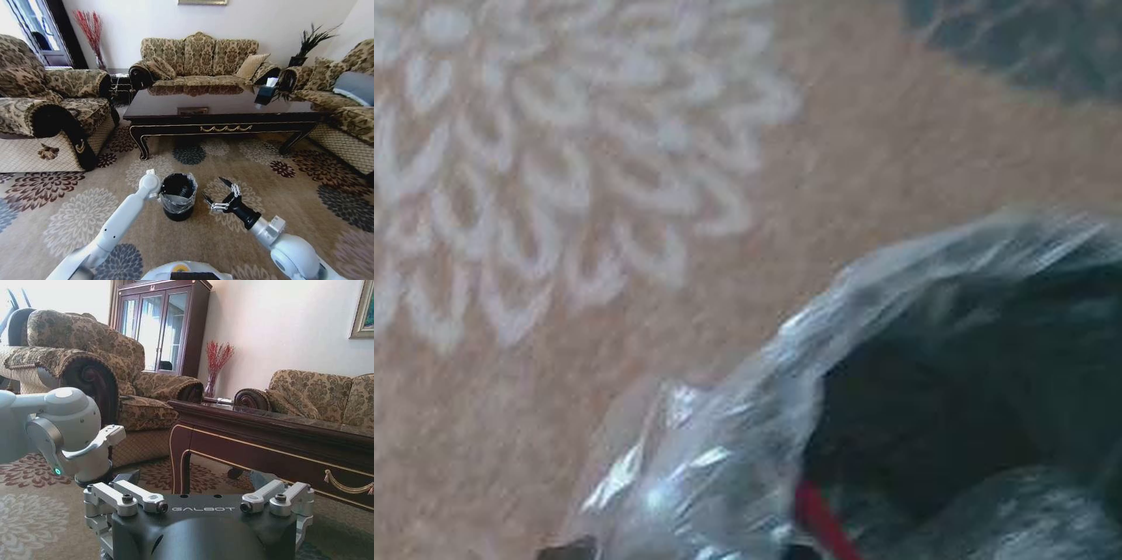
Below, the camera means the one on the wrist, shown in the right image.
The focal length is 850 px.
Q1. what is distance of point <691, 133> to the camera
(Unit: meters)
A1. 0.54 meters

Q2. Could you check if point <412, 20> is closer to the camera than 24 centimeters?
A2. No

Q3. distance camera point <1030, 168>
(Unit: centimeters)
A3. 60 centimeters

